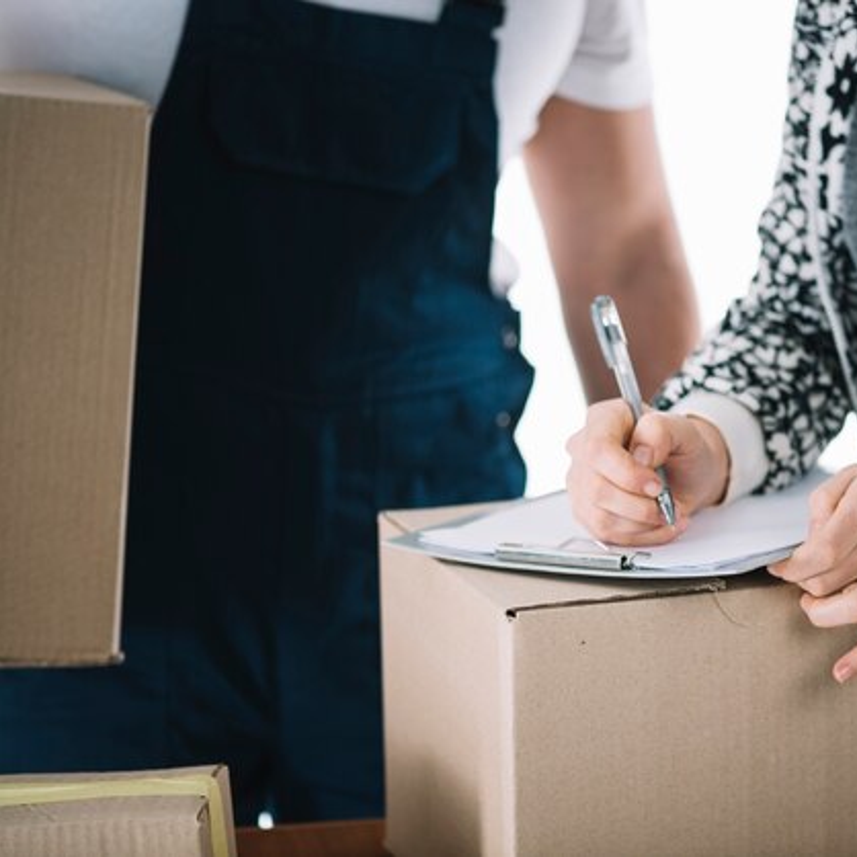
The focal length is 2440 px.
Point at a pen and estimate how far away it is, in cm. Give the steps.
Position in the image: (626, 382)
Edge pixels: (599, 296), (673, 525)
Span in the image = sqrt((673 - 599)^2 + (525 - 296)^2) = 241 px
Physical span ≈ 14.7 cm
Distance from the camera = focal length * physical span / span in the image = 2440 * 14.7 / 241 = 148.8 cm
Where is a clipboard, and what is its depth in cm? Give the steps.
Position in the image: (581, 554)
Edge pixels: (388, 542), (802, 534)
Span in the image = sqrt((802 - 388)^2 + (542 - 534)^2) = 414 px
Physical span ≈ 25.0 cm
Distance from the camera = focal length * physical span / span in the image = 2440 * 25.0 / 414 = 147.3 cm
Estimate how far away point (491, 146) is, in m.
1.940
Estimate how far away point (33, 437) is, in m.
1.428
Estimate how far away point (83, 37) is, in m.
1.800
